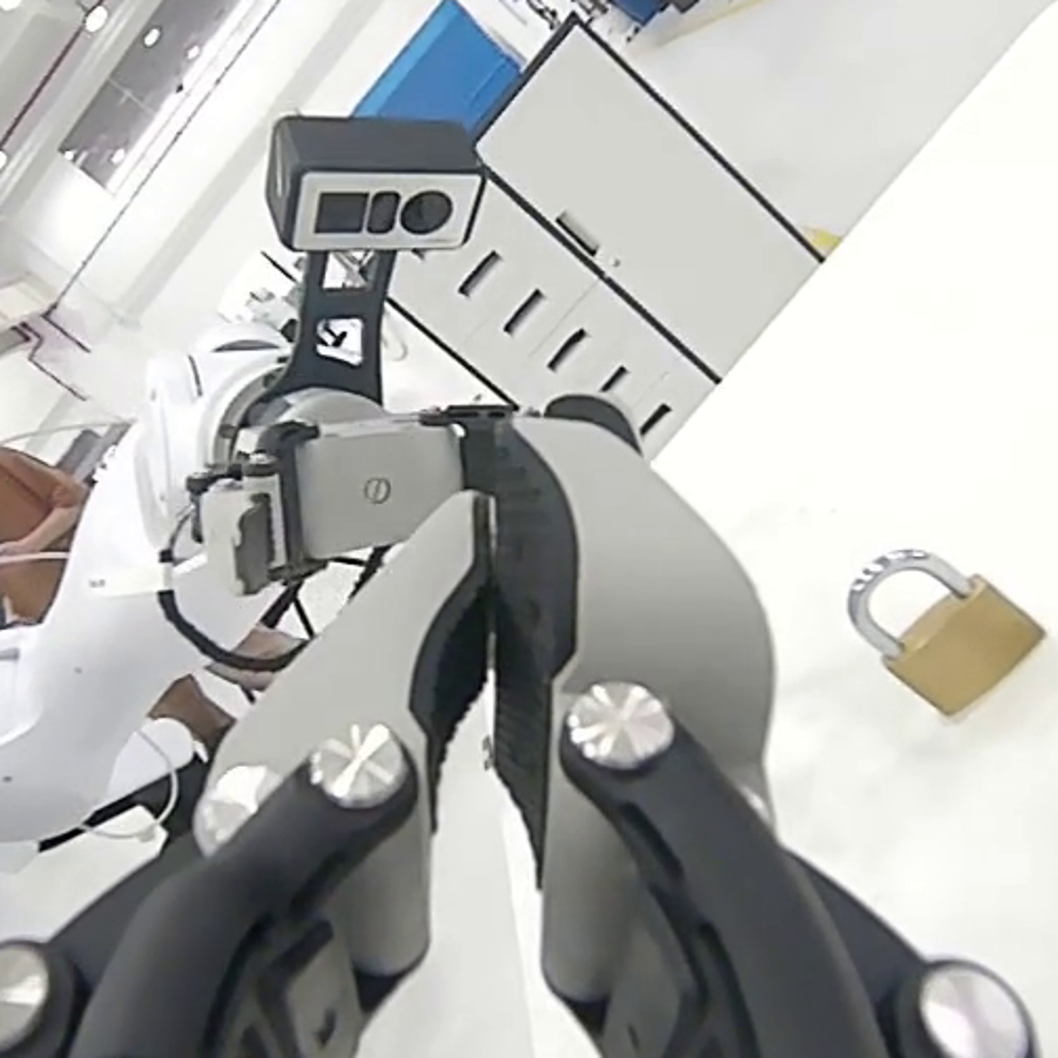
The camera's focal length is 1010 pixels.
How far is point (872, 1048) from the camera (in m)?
0.062
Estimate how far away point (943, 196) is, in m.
0.581
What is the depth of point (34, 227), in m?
6.007
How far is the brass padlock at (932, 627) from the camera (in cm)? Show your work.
Physical span ≈ 4.2 cm
Endpoints: (893, 675), (975, 577)
Span in pixels = √((975 − 893)² + (675 − 577)²) = 128 px
Distance = focal length × physical span ÷ span in pixels = 1010 × 4.2 ÷ 128 = 33.1 cm
